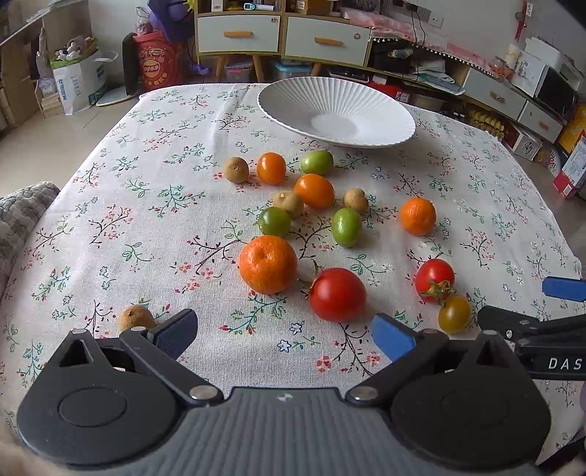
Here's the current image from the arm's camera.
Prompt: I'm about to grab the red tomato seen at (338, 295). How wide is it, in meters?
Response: It's about 0.040 m across.

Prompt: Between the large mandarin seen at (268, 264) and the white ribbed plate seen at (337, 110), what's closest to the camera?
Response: It looks like the large mandarin is nearer.

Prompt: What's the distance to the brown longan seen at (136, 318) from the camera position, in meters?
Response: Looks like 0.158 m.

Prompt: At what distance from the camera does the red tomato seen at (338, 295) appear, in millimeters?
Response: Estimated at 172 mm.

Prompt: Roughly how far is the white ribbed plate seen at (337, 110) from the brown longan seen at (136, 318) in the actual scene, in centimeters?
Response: It's about 36.5 cm.

